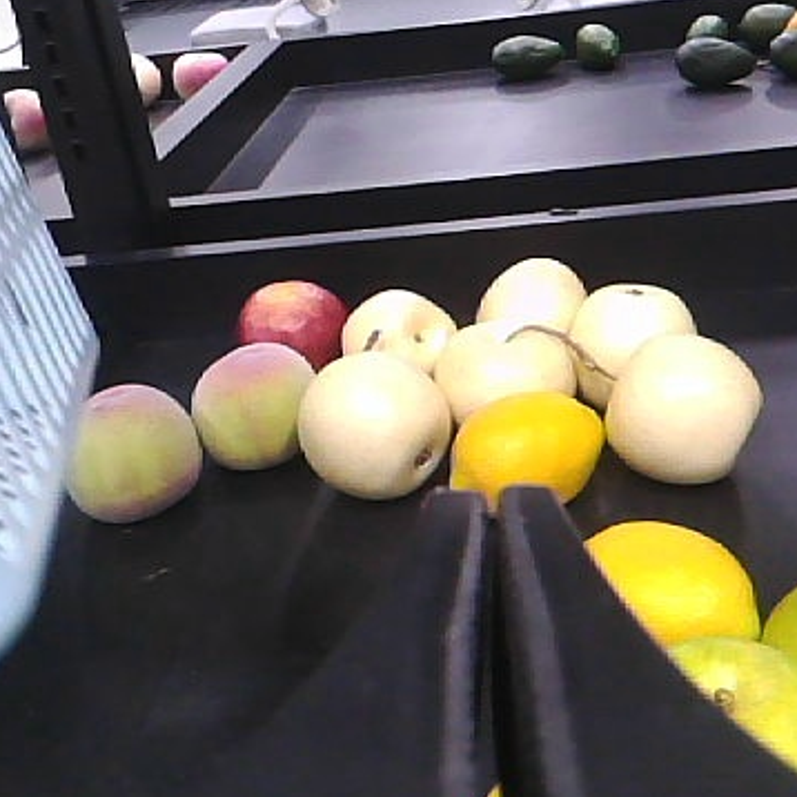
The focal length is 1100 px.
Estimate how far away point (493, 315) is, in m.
0.70
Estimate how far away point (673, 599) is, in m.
0.44
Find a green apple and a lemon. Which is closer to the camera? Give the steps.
Green apple: at (751, 680), depth ≈ 37.9 cm
Lemon: at (528, 439), depth ≈ 57.0 cm
Compare the depths: 37.9 < 57.0
Closer to the camera: green apple
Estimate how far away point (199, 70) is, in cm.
153.2
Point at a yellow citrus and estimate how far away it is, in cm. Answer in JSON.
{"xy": [682, 584], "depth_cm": 44.7}
